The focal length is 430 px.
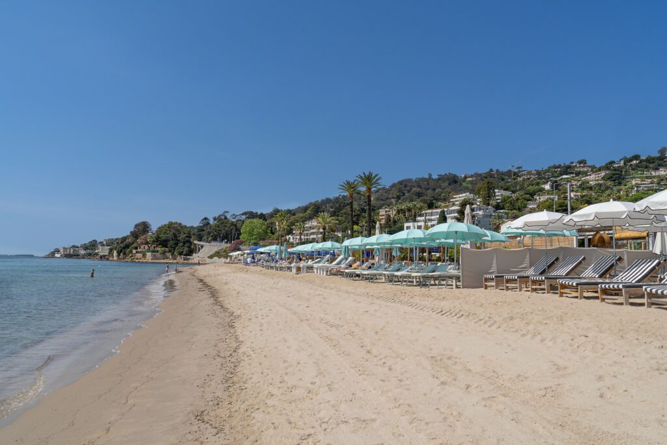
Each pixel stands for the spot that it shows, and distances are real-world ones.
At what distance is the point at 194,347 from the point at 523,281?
9.00 m

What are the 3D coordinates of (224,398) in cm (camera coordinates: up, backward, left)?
(-196, -482, 122)

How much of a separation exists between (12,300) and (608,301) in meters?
22.7

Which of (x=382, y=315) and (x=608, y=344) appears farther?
(x=382, y=315)

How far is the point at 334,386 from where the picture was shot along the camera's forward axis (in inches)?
186

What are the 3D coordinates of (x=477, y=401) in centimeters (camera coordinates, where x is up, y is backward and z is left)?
(-167, -403, -135)

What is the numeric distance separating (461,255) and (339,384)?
9501 millimetres

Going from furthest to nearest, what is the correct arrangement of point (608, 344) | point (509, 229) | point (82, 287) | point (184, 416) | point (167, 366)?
1. point (82, 287)
2. point (509, 229)
3. point (167, 366)
4. point (608, 344)
5. point (184, 416)

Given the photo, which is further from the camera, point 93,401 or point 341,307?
point 341,307

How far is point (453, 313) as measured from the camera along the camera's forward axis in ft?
27.1

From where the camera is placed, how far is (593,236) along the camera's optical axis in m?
21.5

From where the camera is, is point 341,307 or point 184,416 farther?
point 341,307

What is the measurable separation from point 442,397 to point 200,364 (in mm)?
3929

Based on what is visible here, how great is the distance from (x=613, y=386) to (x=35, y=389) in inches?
282

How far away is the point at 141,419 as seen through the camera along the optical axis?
447 centimetres

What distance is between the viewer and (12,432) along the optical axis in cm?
447

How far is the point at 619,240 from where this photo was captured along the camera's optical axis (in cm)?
2720

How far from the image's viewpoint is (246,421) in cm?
404

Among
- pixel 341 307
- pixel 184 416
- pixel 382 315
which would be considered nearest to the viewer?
pixel 184 416

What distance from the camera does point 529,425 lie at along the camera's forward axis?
137 inches

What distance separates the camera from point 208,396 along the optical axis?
4.96 m

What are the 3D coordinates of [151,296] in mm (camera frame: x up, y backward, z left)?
(-3812, -22344, 9430)

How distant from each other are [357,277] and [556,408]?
18.5m
